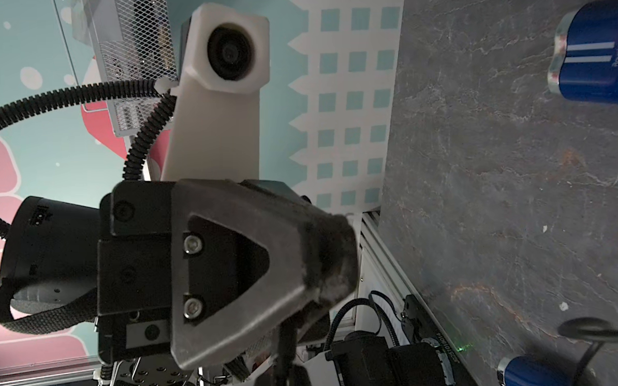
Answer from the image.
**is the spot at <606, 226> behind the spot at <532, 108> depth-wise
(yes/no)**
No.

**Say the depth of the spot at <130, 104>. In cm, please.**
40.6 cm.

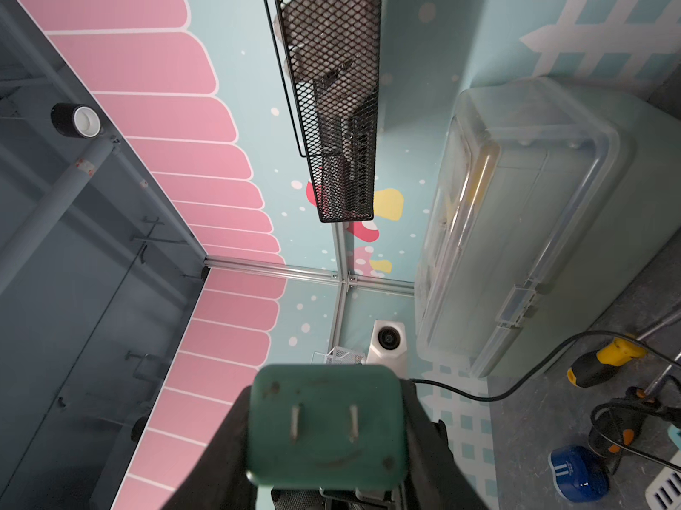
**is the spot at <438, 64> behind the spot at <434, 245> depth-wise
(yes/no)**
No.

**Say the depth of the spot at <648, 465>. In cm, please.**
33.9 cm.

